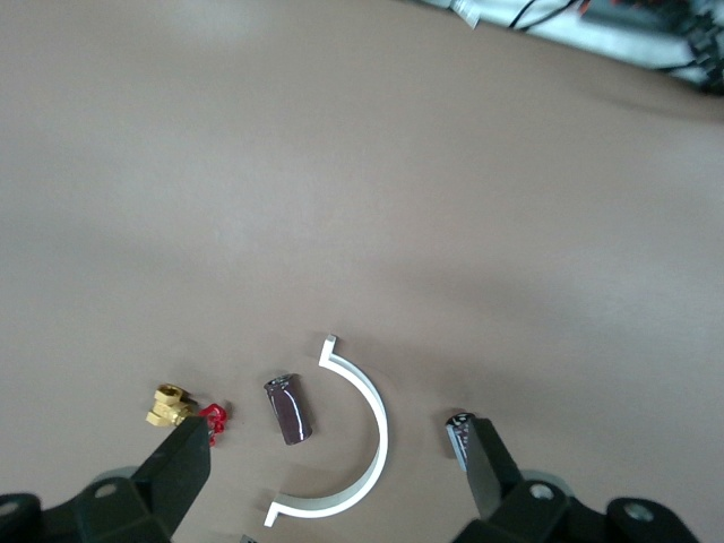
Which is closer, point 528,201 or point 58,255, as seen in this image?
point 528,201

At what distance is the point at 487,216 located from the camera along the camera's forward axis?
42.3 centimetres

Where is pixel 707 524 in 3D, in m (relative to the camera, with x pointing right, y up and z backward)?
(0.338, -0.245, -0.432)

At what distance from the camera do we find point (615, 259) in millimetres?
419

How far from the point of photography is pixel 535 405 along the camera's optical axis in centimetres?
43.2

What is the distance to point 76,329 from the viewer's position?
45.3cm

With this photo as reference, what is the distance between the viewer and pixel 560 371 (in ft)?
1.406

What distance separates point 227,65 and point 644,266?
44.9 centimetres

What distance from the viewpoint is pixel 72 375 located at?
0.456 meters

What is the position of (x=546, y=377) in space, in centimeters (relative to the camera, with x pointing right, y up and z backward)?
(17.9, -9.9, -43.0)

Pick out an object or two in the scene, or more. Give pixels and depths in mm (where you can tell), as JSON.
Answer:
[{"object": "capacitor", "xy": [286, 408], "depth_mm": 419}, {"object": "red-handled brass valve", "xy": [180, 411]}]

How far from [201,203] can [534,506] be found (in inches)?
16.25

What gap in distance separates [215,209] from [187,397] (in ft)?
0.641

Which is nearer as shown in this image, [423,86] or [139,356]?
[423,86]

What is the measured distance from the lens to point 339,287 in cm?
43.5

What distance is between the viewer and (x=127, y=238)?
0.443 metres

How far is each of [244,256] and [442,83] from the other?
25.6 centimetres
